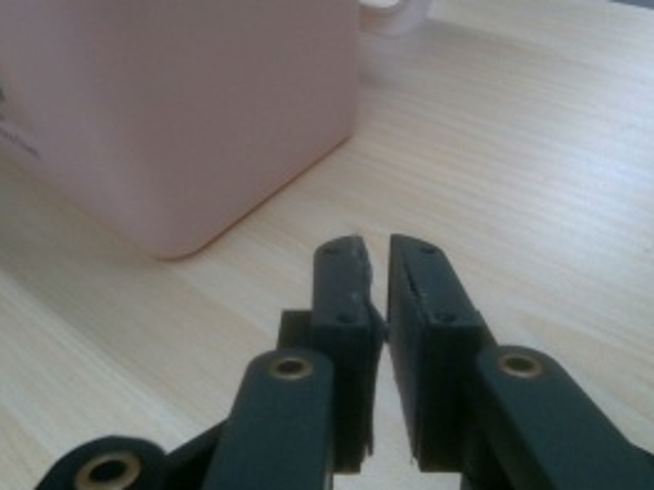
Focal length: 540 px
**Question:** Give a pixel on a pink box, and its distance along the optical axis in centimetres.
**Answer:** column 147, row 83, 18 cm

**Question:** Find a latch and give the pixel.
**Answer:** The camera can't see the latch from here.

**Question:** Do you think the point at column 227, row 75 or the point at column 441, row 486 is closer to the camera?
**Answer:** The point at column 441, row 486, by the look of it.

